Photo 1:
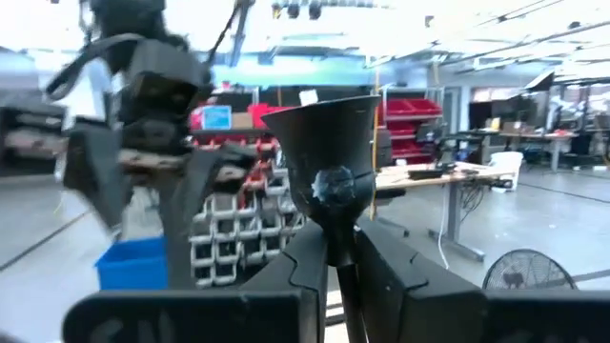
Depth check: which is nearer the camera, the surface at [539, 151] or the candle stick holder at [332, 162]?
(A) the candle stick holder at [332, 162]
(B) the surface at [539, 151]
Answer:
A
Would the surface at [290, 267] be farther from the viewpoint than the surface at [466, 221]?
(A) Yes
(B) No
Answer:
B
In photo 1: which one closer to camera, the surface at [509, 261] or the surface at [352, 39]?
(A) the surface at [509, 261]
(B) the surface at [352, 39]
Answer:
A
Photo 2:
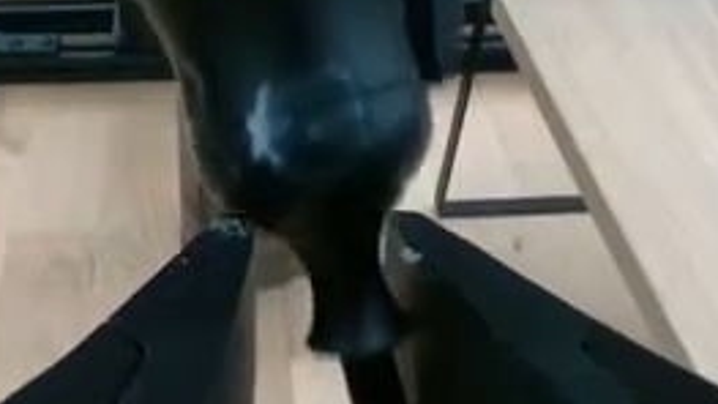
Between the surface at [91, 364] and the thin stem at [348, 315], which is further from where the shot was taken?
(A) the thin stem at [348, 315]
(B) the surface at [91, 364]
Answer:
A
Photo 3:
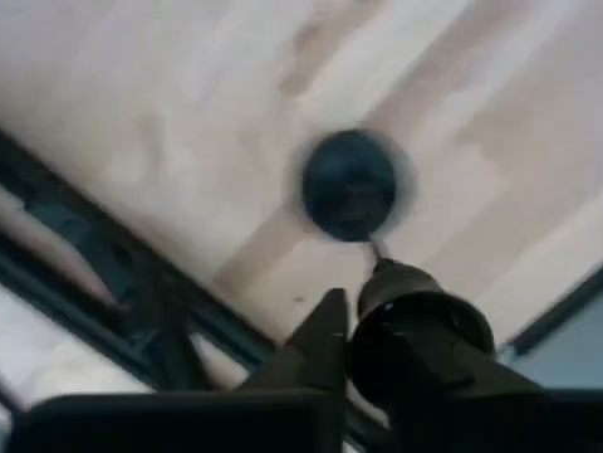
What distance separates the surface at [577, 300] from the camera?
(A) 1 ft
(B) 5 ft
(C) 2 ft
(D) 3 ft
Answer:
A
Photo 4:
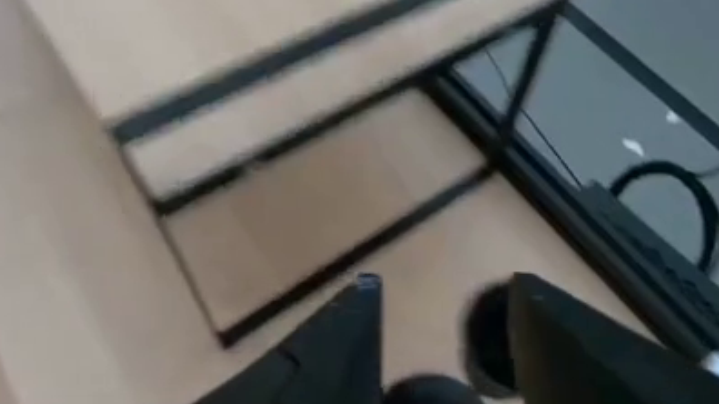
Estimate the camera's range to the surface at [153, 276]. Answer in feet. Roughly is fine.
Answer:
1 ft
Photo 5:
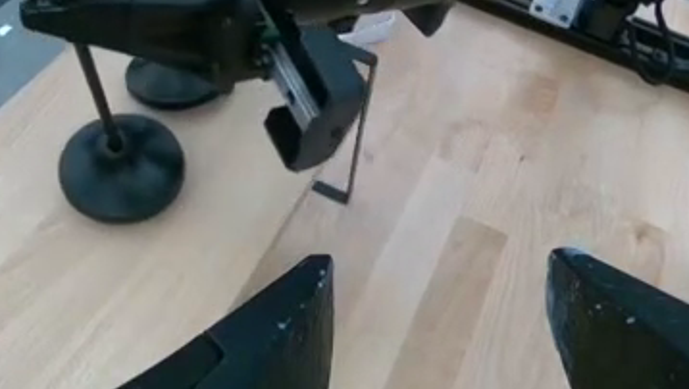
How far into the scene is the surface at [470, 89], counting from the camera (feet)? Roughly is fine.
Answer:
2 ft
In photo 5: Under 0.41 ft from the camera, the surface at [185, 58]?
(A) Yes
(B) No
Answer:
B
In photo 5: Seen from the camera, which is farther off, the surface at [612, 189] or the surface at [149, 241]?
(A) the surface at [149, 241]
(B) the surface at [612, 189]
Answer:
B
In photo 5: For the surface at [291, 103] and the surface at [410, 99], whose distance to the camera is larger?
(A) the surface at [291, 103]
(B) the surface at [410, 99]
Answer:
B
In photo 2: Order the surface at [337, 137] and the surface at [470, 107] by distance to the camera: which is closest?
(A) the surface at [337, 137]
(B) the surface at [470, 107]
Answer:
A
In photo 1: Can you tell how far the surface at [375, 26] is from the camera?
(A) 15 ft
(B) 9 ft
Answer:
A
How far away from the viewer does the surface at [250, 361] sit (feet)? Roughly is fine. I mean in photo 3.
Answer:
1 ft
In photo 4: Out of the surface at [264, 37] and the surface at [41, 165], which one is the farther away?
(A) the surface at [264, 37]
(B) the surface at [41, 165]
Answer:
B
